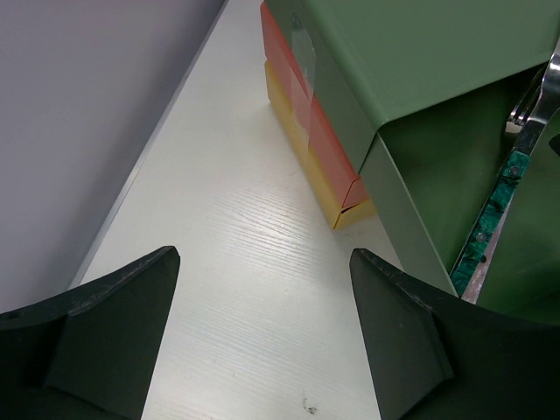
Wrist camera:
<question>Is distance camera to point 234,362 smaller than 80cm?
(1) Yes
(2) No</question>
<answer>(1) Yes</answer>
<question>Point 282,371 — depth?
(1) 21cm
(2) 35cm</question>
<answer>(2) 35cm</answer>
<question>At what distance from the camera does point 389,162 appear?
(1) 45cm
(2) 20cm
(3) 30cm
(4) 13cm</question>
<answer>(2) 20cm</answer>
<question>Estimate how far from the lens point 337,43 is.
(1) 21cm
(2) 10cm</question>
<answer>(1) 21cm</answer>
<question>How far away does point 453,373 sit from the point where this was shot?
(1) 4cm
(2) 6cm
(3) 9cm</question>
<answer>(2) 6cm</answer>
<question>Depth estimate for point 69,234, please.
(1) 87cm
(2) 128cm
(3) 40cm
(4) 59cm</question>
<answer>(3) 40cm</answer>
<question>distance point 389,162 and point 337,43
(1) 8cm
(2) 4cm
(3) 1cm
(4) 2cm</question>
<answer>(1) 8cm</answer>
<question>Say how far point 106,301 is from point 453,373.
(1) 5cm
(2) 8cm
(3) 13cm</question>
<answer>(2) 8cm</answer>
